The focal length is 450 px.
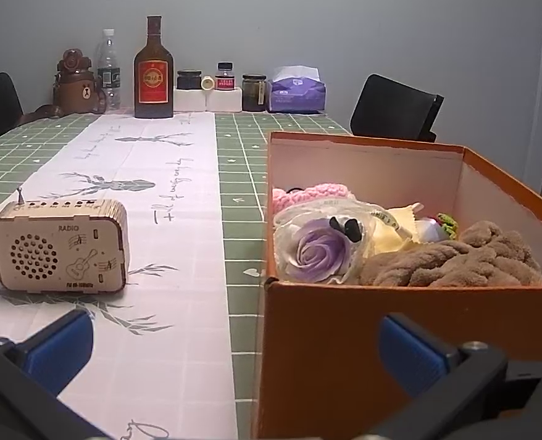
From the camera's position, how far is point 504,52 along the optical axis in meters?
1.326

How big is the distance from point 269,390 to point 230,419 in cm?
7.0

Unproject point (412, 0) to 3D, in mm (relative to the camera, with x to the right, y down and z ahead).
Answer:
(436, -654, 1236)

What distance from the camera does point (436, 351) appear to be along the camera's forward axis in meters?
0.101

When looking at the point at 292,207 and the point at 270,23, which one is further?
the point at 270,23

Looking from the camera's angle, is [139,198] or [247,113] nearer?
[139,198]

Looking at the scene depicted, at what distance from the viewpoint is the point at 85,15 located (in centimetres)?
113.1

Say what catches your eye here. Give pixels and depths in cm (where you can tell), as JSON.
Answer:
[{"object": "open orange box", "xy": [442, 334]}, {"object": "brown plush towel", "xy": [455, 263], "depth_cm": 27.3}, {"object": "wooden radio", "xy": [60, 247], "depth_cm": 35.0}]

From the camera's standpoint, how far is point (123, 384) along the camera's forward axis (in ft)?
0.915

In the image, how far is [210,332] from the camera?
34.2 centimetres

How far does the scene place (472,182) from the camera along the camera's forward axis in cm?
44.6

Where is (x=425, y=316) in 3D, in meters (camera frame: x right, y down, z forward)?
(0.068, 0.043, 0.193)

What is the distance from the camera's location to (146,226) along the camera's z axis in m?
0.510

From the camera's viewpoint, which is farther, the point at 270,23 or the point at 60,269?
the point at 270,23

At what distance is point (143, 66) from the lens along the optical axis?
3.447 feet

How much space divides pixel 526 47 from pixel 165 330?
1530 millimetres

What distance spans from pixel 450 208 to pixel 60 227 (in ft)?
1.303

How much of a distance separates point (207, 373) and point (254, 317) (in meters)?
0.076
